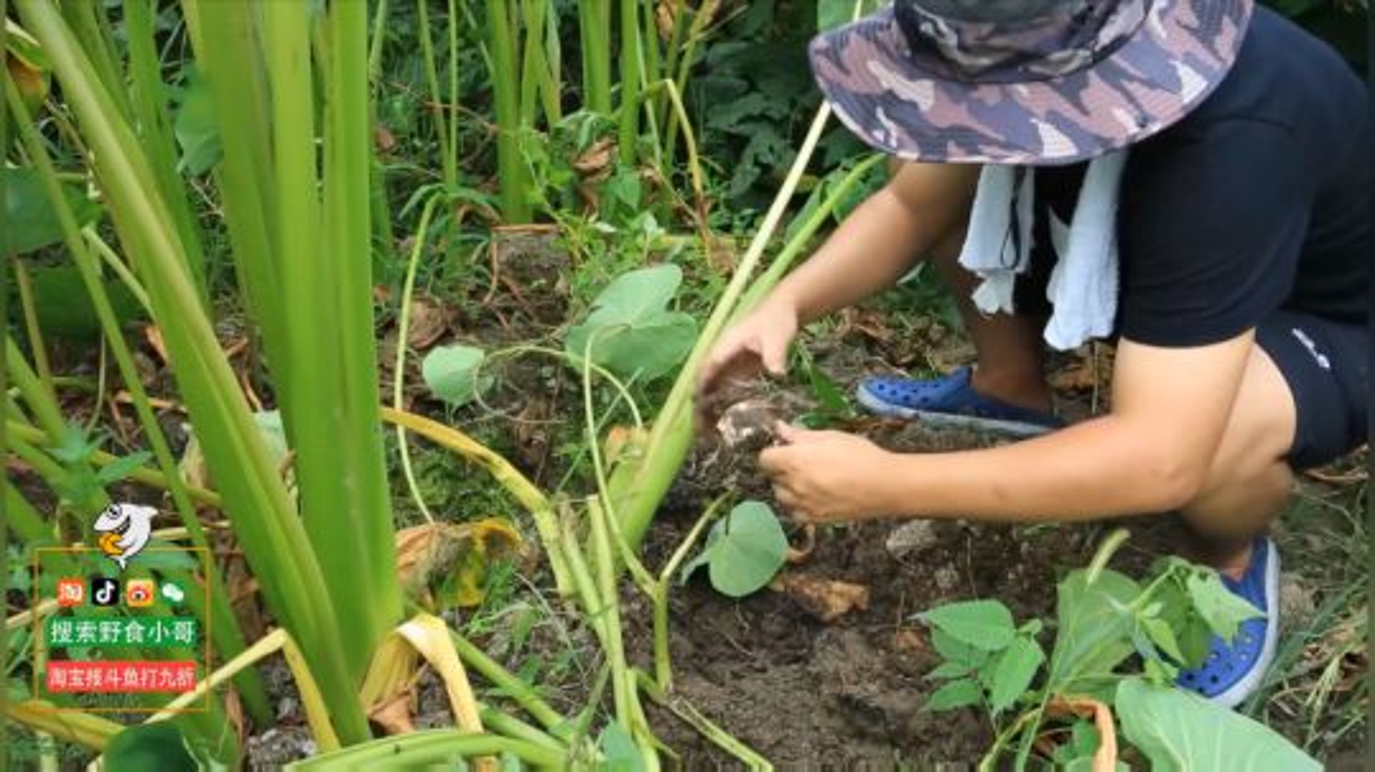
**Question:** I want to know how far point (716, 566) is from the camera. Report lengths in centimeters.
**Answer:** 277.2 cm, roughly.

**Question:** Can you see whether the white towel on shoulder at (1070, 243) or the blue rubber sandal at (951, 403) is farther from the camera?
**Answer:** The blue rubber sandal is farther.

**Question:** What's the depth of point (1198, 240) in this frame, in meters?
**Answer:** Depth: 2.467 m.

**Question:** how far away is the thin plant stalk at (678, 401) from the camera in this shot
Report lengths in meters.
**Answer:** 2.835 m or so.

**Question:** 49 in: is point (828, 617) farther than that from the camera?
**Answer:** yes

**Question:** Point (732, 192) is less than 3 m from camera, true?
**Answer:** no

